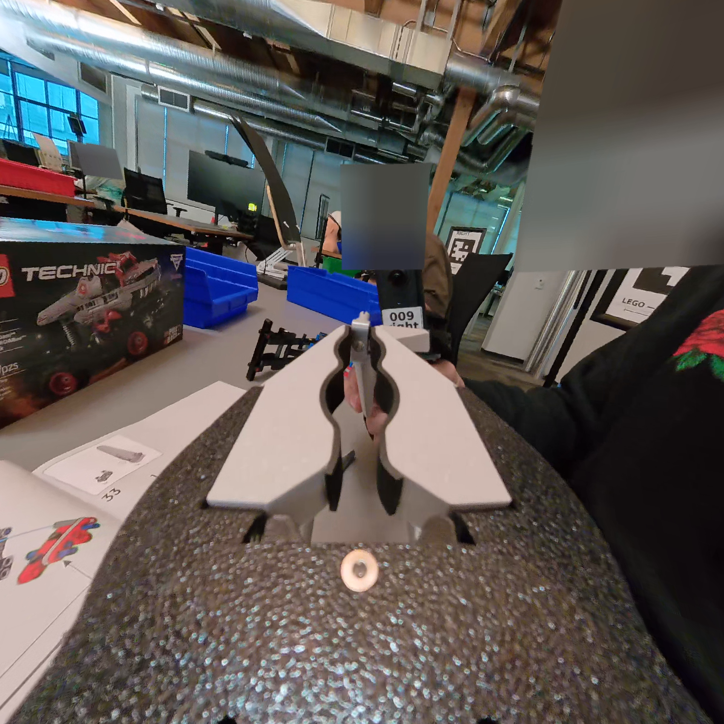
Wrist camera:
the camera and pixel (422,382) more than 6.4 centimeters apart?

yes

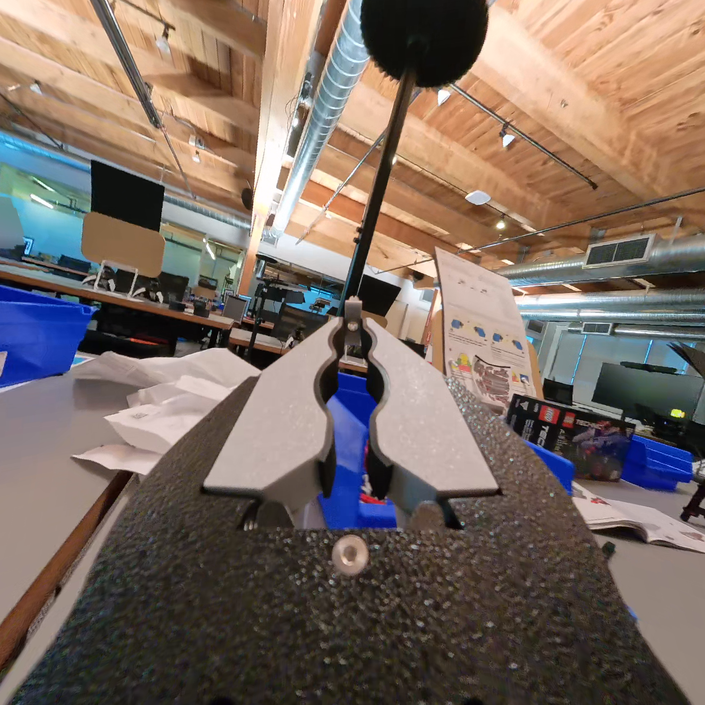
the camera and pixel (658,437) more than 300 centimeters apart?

yes

